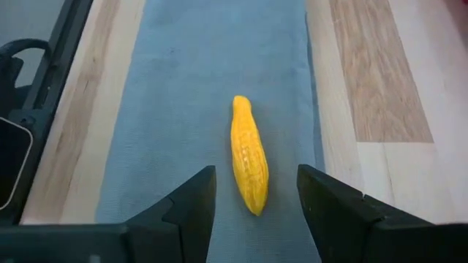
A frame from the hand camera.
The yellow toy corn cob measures 16 millimetres across.
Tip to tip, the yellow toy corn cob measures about 66 millimetres.
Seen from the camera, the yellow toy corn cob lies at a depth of 118 millimetres.
